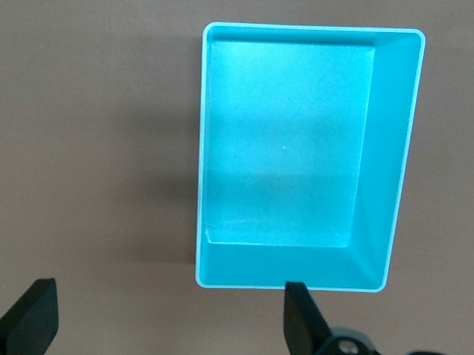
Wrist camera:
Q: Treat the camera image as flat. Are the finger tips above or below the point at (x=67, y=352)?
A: Above.
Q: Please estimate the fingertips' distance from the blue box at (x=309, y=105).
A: 41.5 cm.
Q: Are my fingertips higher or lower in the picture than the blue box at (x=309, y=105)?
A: Lower.
